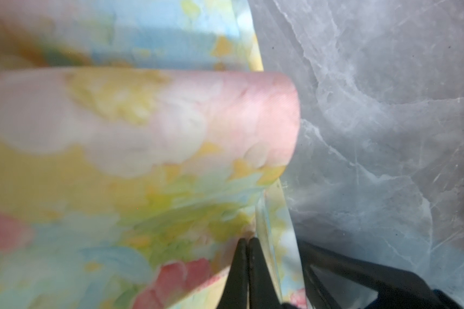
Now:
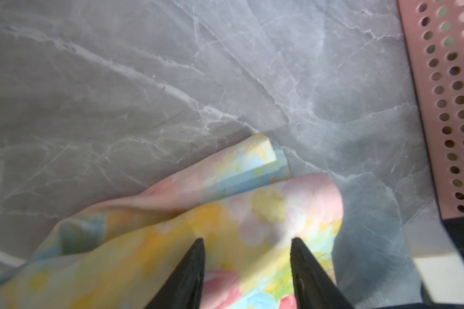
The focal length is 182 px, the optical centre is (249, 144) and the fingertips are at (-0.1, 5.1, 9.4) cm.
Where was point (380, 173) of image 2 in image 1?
[420, 180]
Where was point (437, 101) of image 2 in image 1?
out of view
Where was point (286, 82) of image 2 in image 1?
[323, 29]
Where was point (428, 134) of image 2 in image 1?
out of view
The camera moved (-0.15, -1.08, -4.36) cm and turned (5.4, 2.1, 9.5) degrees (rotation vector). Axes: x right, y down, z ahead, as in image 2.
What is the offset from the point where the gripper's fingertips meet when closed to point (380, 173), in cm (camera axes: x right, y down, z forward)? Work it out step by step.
In image 1: (420, 180)
Lens distortion: small
With the camera's turn undone = (420, 180) rotated by (-5.4, -2.1, -9.5) degrees = (415, 169)
Shift in x = 415 - 380 = 35 px
Pixels from centre = 415 - 249 = 166 px
Depth = (focal length · move right - pixels from centre · move ahead) / shift = (182 · (-0.15) - 166 · (-4.36)) / 35 = (-27.3 - (-723.76)) / 35 = 696.46 / 35 = 19.9 cm
Right of the camera ≈ 14.4 cm
Down from the camera ≈ 3.0 cm
From the fingertips = (right, down, depth) - fingertips = (14.4, 3.0, 19.9) - (-0.1, 5.1, 9.4) = (14.5, -2.1, 10.5) cm
Would closing now pinch that exact spot? no
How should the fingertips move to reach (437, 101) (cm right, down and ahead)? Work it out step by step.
In image 1: out of view, so can't triangulate
Estimated depth ≈ 21.0 cm
Right of the camera ≈ 21.8 cm
Down from the camera ≈ -4.7 cm
From the fingertips = (right, down, depth) - fingertips = (21.8, -4.7, 21.0) - (-0.1, 5.1, 9.4) = (21.9, -9.8, 11.6) cm
Would closing now pinch that exact spot? no
